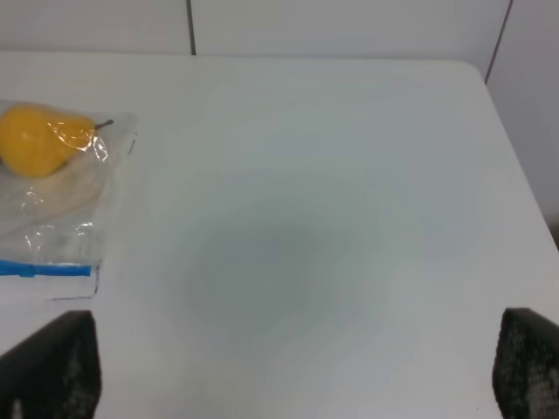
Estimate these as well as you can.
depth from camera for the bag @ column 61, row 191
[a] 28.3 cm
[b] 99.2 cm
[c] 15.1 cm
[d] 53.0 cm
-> d
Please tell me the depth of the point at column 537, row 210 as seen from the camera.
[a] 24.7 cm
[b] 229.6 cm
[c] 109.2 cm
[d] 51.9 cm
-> d
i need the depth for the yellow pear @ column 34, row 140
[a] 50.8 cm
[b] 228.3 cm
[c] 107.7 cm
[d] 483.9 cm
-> a
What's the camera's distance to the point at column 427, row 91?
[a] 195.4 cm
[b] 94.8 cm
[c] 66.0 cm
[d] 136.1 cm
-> c
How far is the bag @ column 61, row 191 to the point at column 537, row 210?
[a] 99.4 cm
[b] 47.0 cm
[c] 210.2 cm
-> b
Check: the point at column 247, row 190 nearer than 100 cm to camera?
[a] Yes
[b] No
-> a
